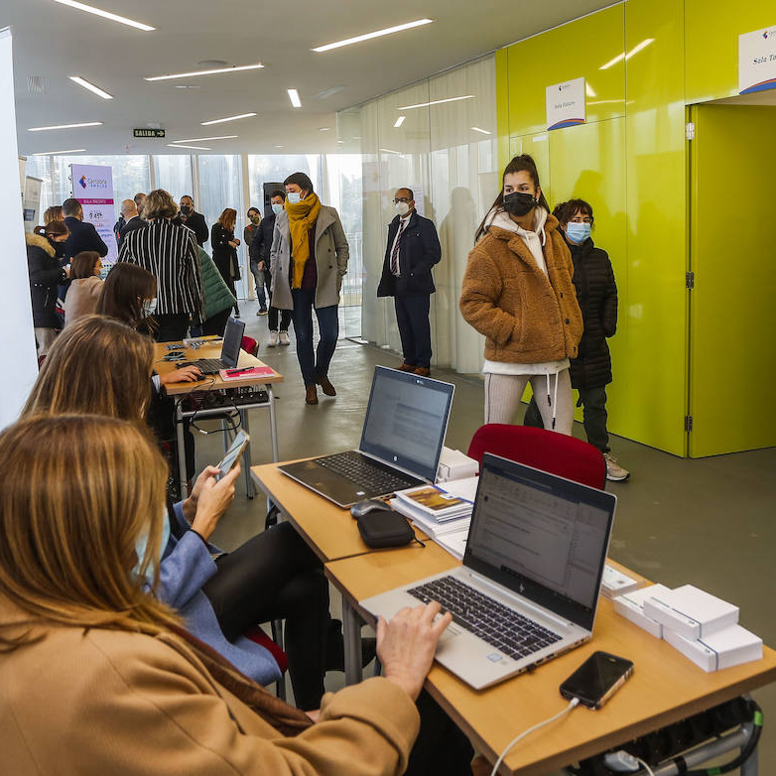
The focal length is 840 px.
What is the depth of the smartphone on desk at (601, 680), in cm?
139.3
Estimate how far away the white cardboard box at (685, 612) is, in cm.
152.2
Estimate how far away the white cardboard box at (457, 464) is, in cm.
247.9
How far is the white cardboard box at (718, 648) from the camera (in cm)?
146.2
